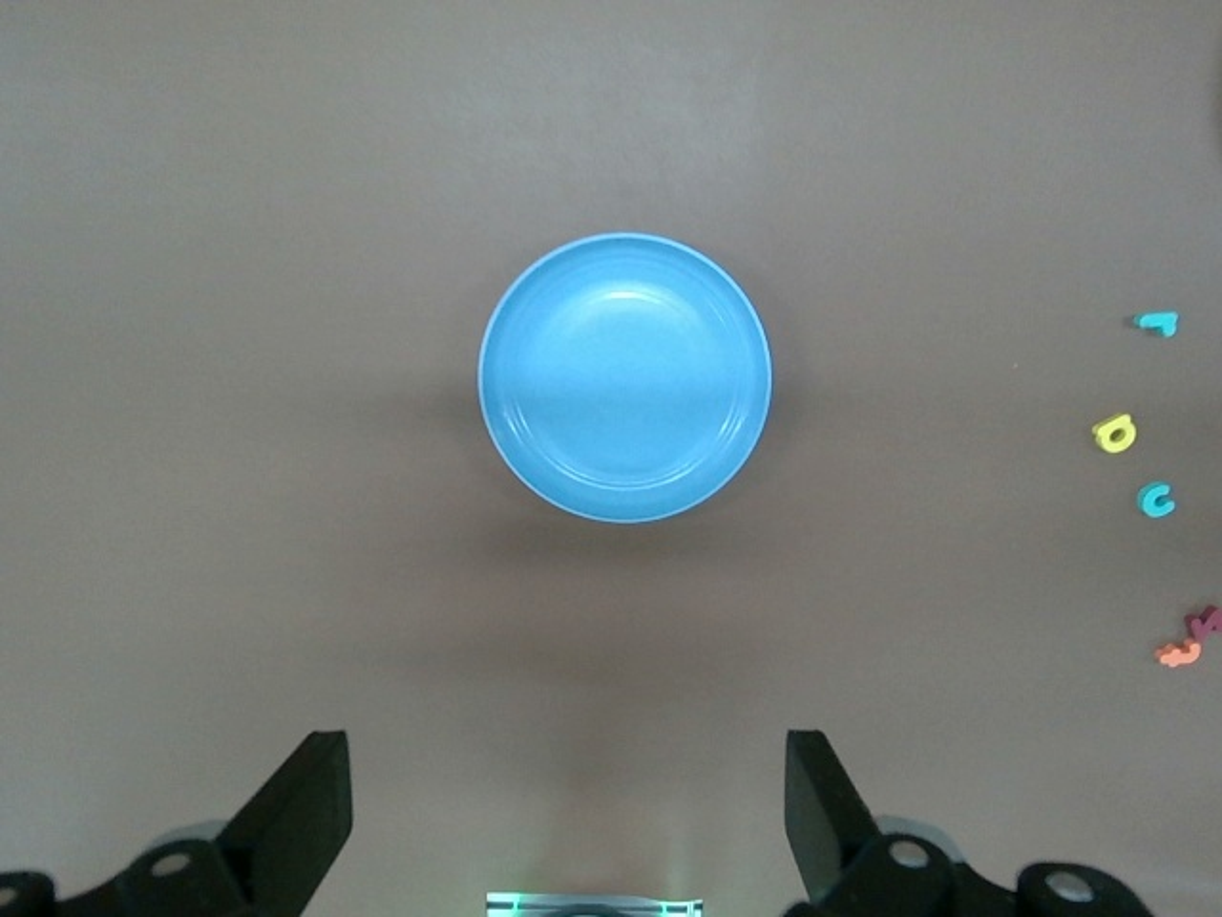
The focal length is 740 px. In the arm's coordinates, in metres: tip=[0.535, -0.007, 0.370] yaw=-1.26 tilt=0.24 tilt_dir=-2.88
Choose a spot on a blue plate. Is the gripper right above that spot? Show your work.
Blue plate: at (627, 375)
Going straight down, the gripper lands at: (608, 384)
Offset right in the picture: about 0.014 m
Offset up in the picture: about 0.006 m
Picture right, in the arm's axes = (cos(yaw), sin(yaw)) = (cos(-1.26), sin(-1.26)) = (0.306, -0.952)
Picture up, in the arm's axes = (-sin(yaw), cos(yaw)) = (0.952, 0.306)
Move = offset right * picture right + offset up * picture up = 0.014 * (0.306, -0.952) + 0.006 * (0.952, 0.306) = (0.010, -0.011) m
Goal = tip + move = (0.535, -0.007) + (0.010, -0.011) = (0.545, -0.018) m
Distance to move = sqrt(0.010^2 + (-0.011)^2) = 0.015 m
Lined up (within 0.02 m)? 0.015 < 0.02, so yes
